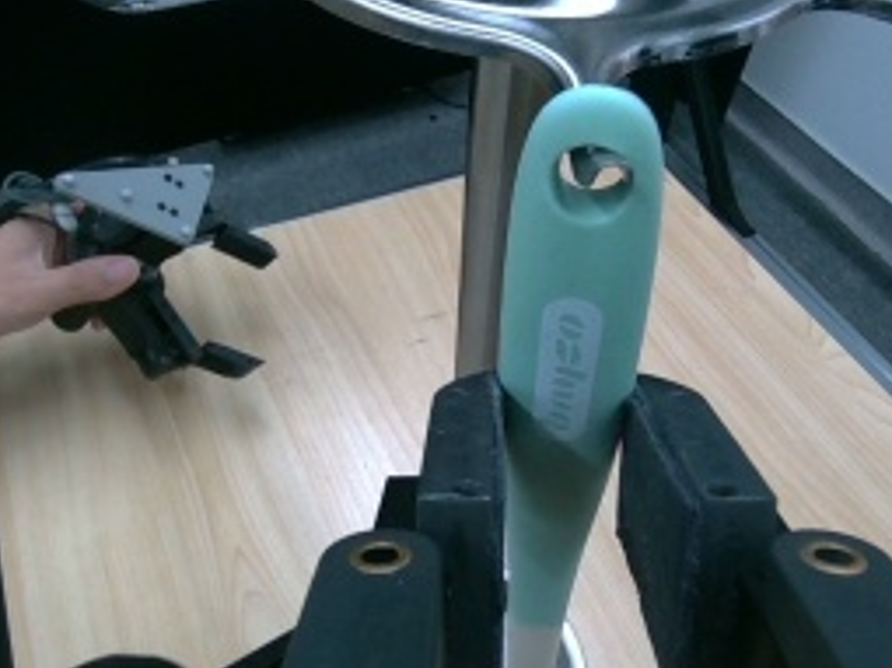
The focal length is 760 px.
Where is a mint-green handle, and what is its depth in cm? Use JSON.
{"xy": [585, 232], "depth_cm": 8.4}
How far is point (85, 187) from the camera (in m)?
0.396
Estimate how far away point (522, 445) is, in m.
0.109
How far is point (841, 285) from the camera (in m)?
1.545
